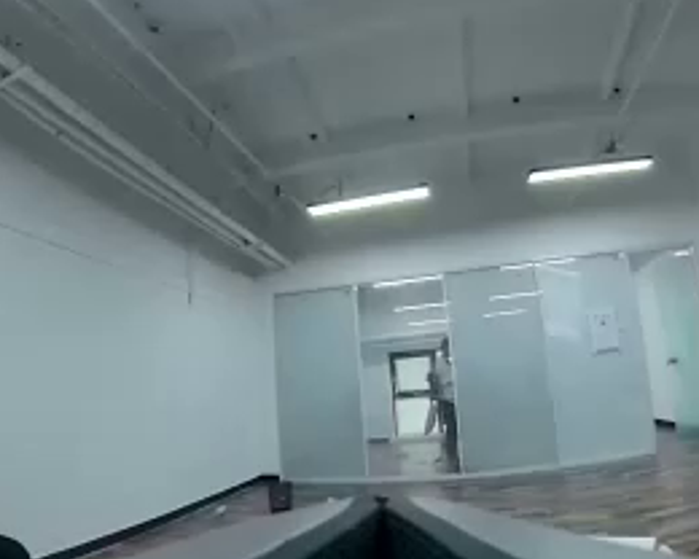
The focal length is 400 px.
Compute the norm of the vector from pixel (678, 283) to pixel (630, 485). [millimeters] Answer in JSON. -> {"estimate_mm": 2711}
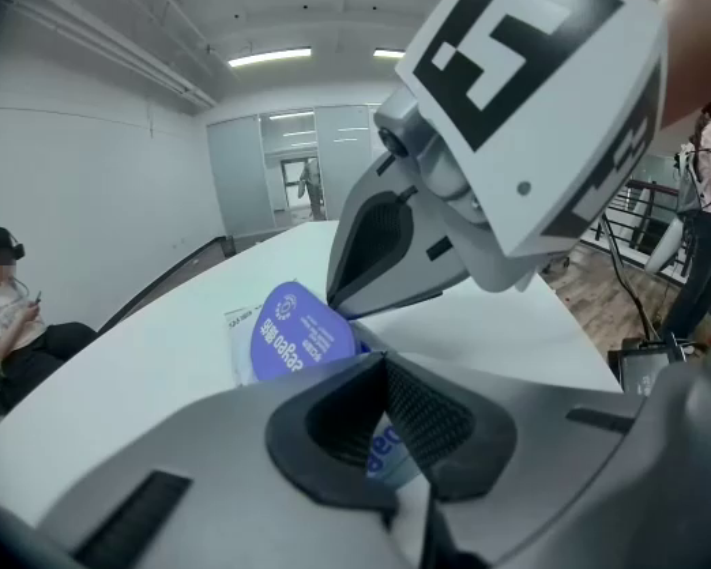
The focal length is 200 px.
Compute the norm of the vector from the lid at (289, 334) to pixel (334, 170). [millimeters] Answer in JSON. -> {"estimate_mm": 4289}
